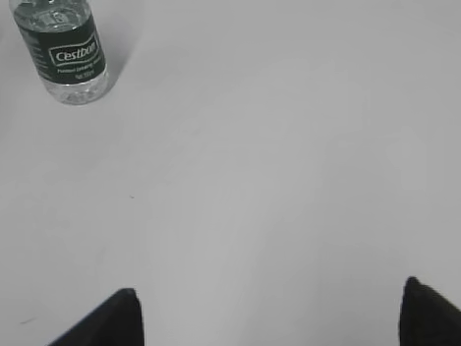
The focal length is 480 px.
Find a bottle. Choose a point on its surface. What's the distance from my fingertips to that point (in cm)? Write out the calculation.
Where the fingertips would meet: at (272, 318), depth: about 12.1 cm
Bottle: at (61, 47), depth: about 40.7 cm
Forward = object depth - fingertip depth = 40.7 - 12.1 = 28.6 cm
Right of the fingertips: about -18.0 cm
Down from the fingertips: about -16.8 cm
Straight-line distance = sqrt(forward^2 + right^2 + down^2) = sqrt(28.6^2 + (-18.0)^2 + (-16.8)^2) = 37.7 cm
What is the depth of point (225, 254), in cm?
37.6
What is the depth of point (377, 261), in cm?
37.9
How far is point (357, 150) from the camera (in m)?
0.445
